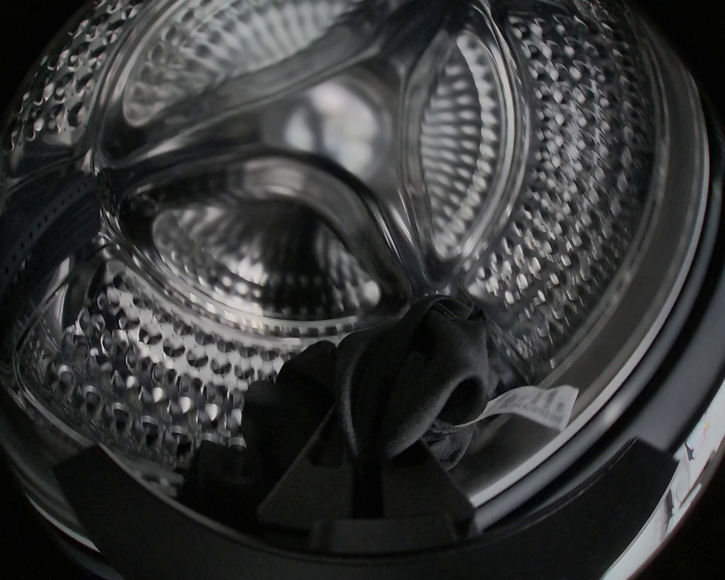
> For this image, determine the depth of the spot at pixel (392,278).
Estimated at 0.252 m.
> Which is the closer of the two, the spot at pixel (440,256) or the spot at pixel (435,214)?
Going with the spot at pixel (435,214).
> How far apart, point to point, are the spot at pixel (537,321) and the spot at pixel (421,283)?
Approximately 0.180 m.
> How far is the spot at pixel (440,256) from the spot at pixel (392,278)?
Somewhere around 0.080 m.
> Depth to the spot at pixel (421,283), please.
I'd say 0.274 m.
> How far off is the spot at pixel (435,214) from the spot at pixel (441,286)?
Just about 0.114 m.
